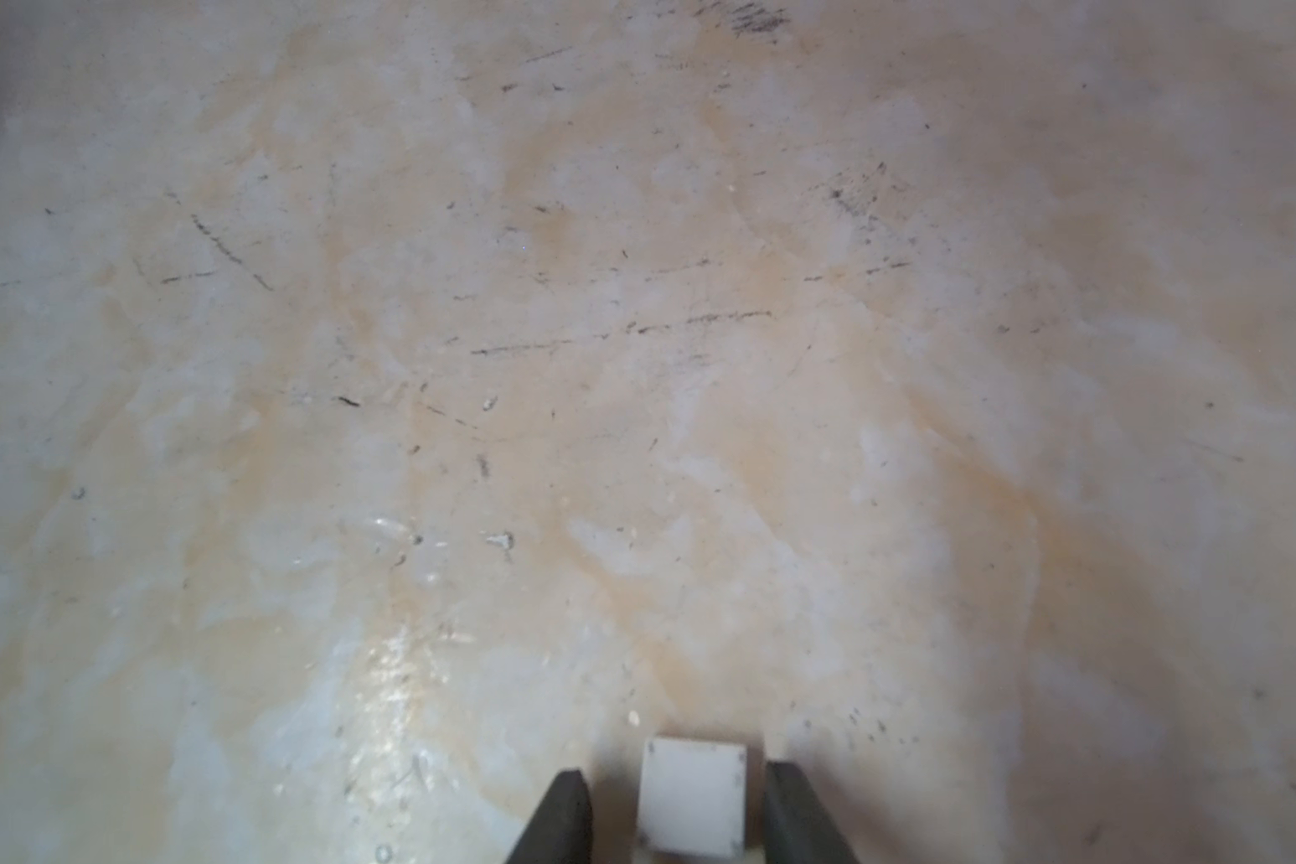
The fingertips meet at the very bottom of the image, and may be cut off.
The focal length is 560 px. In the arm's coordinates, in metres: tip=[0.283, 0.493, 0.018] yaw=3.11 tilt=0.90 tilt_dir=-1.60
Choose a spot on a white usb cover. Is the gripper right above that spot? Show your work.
White usb cover: pixel (692, 798)
Where the gripper would land: (674, 815)
Offset right in the image ~ 0.003 m
Offset up in the image ~ 0.002 m
Image right, in the arm's axes = (cos(yaw), sin(yaw)) = (cos(3.11), sin(3.11)) = (-1.000, 0.032)
Image up, in the arm's axes = (-sin(yaw), cos(yaw)) = (-0.032, -1.000)
Move = offset right * image right + offset up * image up = 0.003 * (-1.000, 0.032) + 0.002 * (-0.032, -1.000) = (-0.003, -0.002) m
Goal = tip + move = (0.283, 0.493) + (-0.003, -0.002) = (0.280, 0.491) m
Length of the move = sqrt((-0.003)**2 + (-0.002)**2) = 0.004 m
Lined up (within 0.02 m)? 0.004 < 0.02, so yes
